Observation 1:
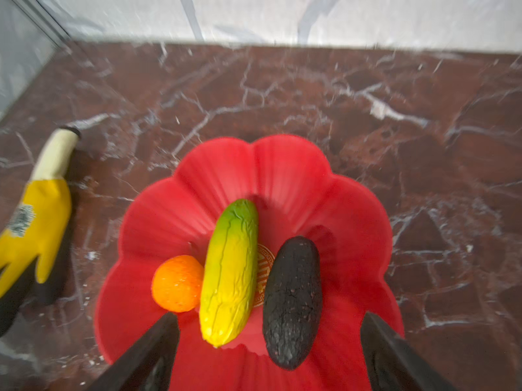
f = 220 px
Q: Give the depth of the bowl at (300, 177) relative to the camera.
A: 222 mm
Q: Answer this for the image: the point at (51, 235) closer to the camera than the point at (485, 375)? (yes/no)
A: No
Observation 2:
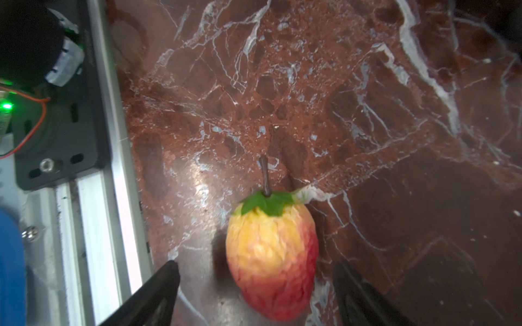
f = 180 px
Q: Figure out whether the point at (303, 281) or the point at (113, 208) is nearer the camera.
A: The point at (303, 281)
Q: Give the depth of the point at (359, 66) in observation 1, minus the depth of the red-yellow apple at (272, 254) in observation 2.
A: 222 mm
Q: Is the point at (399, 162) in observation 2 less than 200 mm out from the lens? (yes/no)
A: Yes
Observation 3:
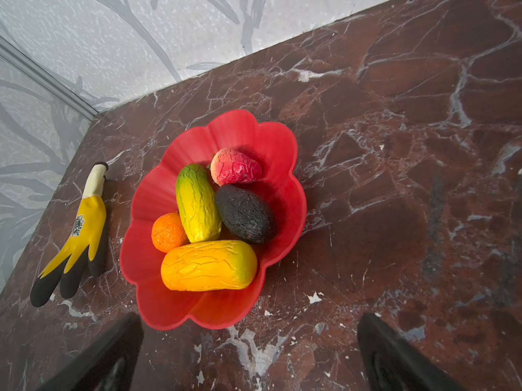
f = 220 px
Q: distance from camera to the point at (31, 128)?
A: 586 mm
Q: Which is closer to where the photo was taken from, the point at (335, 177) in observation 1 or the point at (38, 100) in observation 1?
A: The point at (335, 177) in observation 1
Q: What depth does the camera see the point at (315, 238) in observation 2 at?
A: 90 mm
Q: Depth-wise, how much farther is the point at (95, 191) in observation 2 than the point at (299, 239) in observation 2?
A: 60 mm
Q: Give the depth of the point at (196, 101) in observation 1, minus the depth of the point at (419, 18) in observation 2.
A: 206 mm
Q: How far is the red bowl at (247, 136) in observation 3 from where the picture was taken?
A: 292 mm
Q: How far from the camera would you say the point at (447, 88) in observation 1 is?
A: 260 mm
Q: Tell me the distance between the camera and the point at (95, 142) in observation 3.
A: 583 mm
